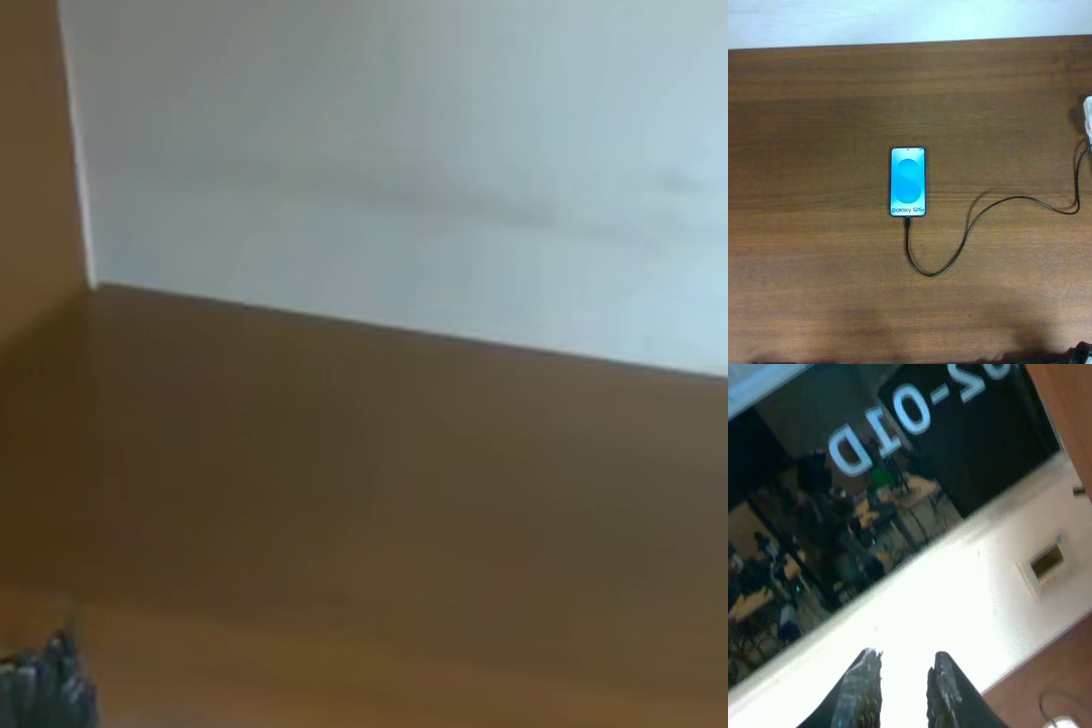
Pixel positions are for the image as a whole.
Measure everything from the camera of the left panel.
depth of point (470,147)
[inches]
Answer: 38.3in
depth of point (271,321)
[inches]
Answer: 41.9in
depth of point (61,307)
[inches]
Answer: 42.4in
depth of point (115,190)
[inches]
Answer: 42.9in
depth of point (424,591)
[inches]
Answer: 28.2in
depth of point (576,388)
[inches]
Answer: 37.6in
